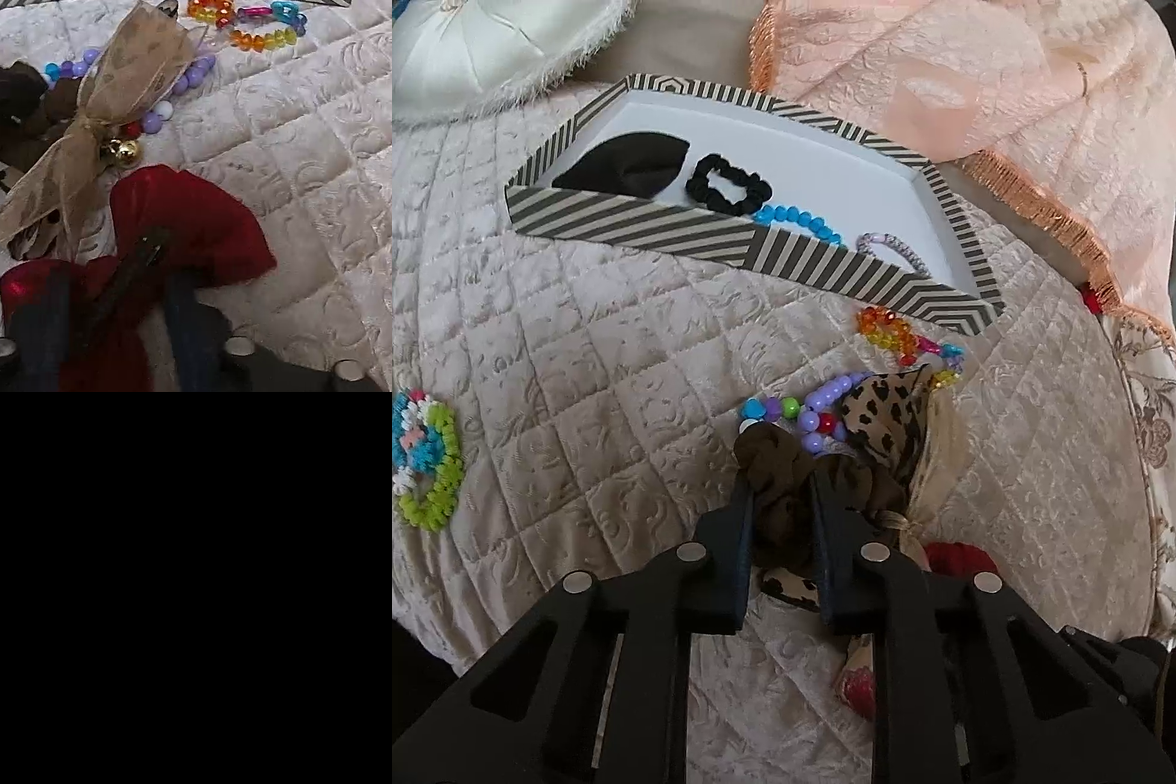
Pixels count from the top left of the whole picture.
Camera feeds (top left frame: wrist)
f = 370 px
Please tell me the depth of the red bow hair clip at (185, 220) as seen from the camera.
12.6 centimeters

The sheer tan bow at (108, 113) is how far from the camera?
13.0 centimeters

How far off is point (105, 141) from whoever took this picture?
14.2 centimeters

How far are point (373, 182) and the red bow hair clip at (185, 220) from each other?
8.1 centimeters

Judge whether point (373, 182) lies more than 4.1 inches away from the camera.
yep

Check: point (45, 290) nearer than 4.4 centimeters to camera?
nope

